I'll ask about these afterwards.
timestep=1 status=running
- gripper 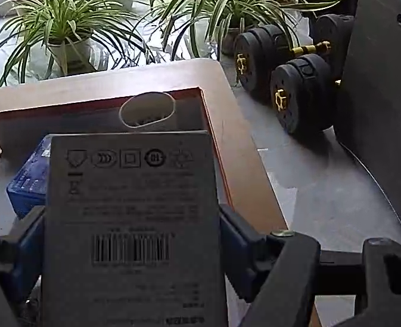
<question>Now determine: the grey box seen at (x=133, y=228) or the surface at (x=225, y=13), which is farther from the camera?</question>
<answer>the surface at (x=225, y=13)</answer>
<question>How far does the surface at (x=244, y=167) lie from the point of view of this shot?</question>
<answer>42 cm</answer>
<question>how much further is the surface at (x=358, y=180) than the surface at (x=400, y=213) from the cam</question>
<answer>14 cm</answer>
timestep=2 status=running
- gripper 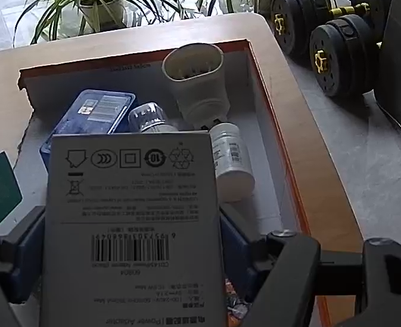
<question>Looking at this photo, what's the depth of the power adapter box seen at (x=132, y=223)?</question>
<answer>12 cm</answer>
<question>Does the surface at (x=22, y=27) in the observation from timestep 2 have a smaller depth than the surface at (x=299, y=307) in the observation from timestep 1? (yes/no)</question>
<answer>no</answer>
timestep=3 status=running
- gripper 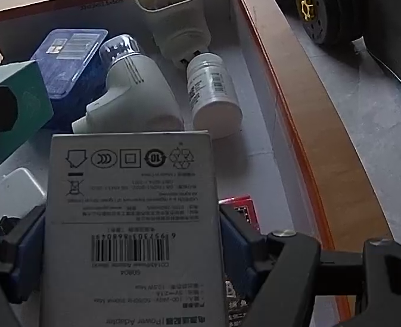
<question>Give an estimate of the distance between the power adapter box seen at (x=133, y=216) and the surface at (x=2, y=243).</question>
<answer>4 cm</answer>
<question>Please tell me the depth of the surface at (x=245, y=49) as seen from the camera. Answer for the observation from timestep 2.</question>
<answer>40 cm</answer>
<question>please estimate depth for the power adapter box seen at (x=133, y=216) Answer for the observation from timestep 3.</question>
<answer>12 cm</answer>
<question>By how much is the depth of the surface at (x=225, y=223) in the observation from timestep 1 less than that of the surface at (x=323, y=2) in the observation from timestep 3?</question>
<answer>72 cm</answer>
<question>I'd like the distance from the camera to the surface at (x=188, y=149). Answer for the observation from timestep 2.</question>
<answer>14 cm</answer>
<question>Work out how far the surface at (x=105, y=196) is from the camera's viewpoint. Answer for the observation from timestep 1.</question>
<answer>13 cm</answer>
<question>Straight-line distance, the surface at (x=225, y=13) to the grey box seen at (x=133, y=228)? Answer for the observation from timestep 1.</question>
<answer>117 cm</answer>
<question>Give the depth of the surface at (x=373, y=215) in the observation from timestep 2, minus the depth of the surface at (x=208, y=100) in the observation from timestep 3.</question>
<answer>50 cm</answer>
